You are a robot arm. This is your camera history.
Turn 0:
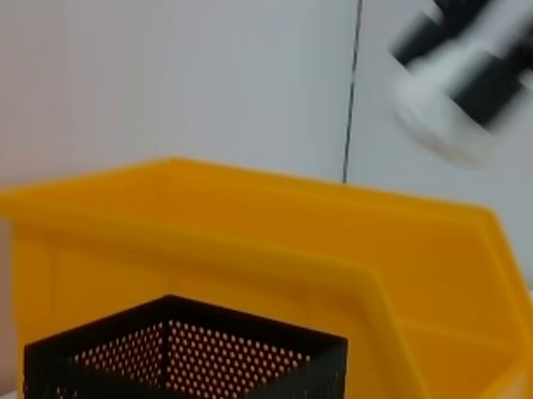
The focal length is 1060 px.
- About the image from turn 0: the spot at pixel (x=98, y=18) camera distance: 22.6in
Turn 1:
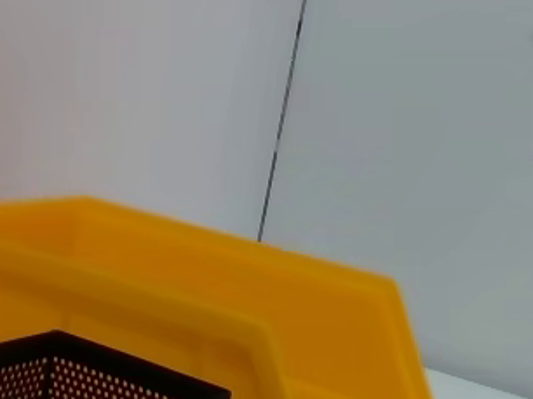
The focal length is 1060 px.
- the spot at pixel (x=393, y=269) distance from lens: 32.5in
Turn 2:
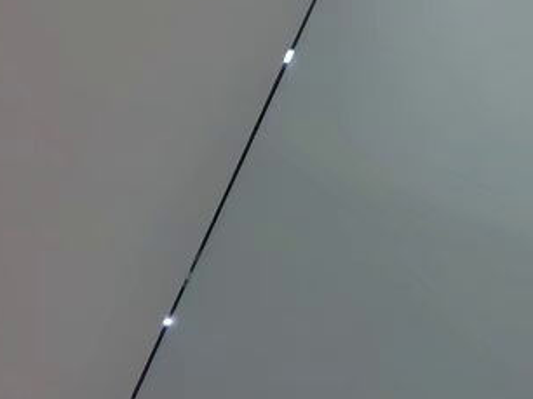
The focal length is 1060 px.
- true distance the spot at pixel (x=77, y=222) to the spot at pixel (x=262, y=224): 9.0in
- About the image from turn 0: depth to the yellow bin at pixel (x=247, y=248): 15.4in
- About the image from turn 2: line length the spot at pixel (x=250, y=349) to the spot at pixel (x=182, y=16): 10.8in
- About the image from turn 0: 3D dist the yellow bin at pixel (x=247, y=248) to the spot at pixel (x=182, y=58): 10.9in
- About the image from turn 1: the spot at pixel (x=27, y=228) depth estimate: 20.3in
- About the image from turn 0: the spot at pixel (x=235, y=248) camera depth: 15.5in
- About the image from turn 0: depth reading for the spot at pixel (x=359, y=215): 20.0in
